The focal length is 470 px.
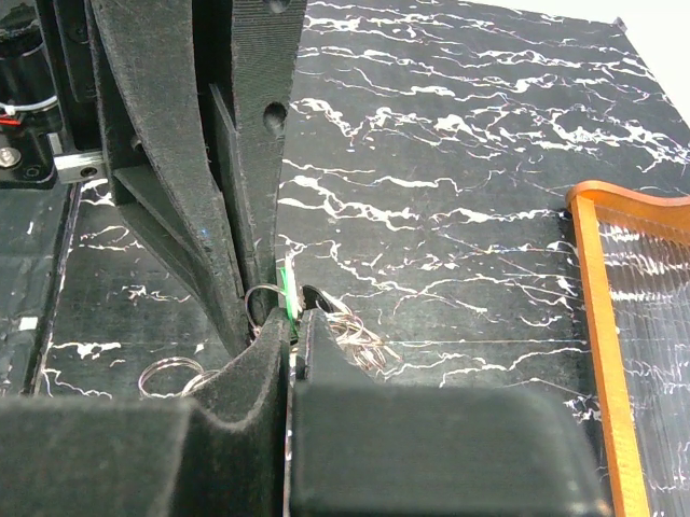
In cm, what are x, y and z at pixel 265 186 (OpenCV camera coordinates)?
(-2.4, -2.2, 14.3)

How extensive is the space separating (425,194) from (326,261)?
5.06 inches

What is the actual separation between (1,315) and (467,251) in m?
0.36

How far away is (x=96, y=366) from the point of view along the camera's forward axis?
11.62 inches

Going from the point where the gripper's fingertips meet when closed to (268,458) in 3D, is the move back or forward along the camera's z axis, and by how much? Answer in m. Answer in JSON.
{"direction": "back", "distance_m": 0.077}

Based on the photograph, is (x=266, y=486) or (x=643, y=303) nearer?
(x=266, y=486)

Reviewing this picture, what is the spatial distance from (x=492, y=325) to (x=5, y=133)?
42.7 centimetres

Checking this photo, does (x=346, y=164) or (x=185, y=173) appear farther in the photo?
(x=346, y=164)

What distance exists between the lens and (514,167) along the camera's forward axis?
1.635ft

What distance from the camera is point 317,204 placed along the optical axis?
410 mm

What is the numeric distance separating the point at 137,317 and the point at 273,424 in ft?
0.92

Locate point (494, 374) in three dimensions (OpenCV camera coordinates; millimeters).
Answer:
(114, 89, 362)

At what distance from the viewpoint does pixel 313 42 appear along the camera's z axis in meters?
0.53

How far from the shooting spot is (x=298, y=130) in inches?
17.83

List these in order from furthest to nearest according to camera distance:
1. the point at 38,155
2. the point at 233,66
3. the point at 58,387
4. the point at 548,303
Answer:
the point at 548,303
the point at 38,155
the point at 58,387
the point at 233,66

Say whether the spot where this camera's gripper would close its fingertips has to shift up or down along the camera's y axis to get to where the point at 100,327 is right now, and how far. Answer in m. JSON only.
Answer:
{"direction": "down", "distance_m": 0.028}

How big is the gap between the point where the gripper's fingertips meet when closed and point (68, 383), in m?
0.22

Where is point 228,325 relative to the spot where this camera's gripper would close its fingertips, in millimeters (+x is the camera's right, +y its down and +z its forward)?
(-23, 3, 0)

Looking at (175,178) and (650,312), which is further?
(650,312)

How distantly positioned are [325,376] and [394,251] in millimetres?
320

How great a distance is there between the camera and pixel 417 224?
0.42 m

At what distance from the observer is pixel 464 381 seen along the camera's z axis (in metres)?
0.35

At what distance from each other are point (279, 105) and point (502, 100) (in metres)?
0.49

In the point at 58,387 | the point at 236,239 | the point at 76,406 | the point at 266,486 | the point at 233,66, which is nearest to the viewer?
the point at 76,406

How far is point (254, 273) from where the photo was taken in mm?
147

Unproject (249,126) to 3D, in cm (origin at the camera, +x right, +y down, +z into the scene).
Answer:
(-2.8, -3.8, 13.4)

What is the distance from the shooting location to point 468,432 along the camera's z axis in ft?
0.11
